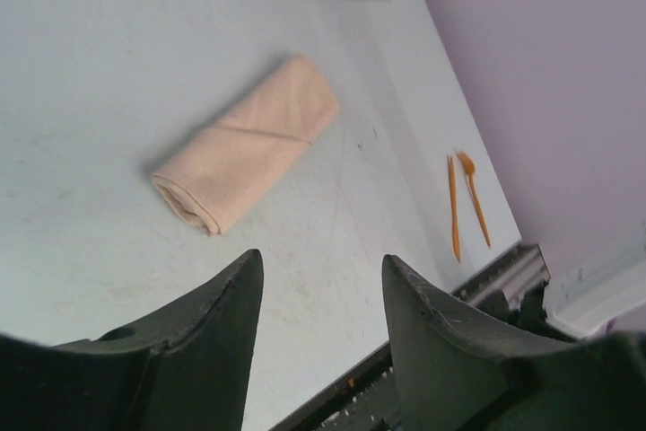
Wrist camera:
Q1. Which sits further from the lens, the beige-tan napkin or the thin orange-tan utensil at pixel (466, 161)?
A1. thin orange-tan utensil

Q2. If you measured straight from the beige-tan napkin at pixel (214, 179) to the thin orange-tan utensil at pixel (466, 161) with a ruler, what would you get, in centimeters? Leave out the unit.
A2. 49.2

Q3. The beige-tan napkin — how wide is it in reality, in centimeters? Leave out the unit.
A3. 8.8

